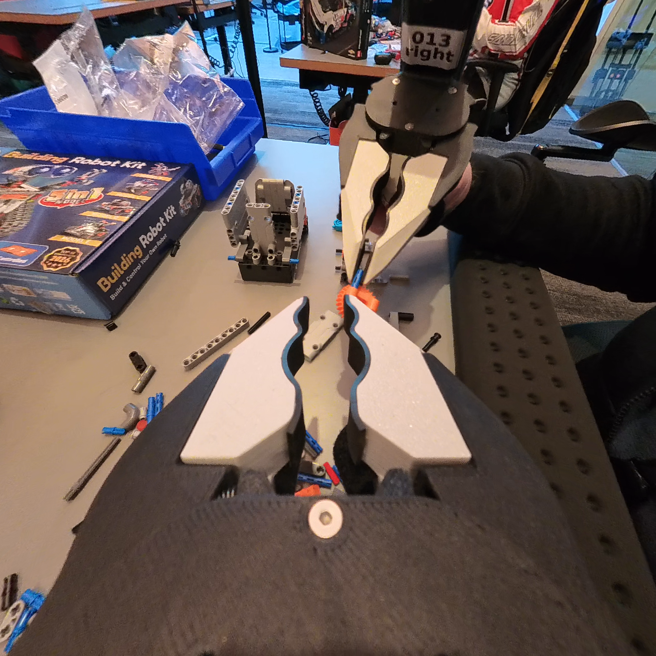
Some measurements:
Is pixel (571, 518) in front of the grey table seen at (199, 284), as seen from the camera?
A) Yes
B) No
A)
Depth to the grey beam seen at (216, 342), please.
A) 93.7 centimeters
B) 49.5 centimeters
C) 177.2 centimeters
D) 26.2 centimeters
D)
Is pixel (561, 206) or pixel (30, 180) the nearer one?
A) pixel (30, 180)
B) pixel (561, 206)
B)
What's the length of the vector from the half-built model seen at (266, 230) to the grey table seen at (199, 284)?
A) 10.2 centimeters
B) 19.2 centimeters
A)
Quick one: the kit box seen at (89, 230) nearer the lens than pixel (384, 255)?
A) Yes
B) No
B)
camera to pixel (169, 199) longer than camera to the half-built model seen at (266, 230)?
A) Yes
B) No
A)
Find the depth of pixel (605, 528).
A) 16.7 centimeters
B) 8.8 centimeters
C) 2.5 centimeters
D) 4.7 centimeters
A)
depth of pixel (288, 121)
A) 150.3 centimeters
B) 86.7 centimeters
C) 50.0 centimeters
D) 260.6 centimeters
D)
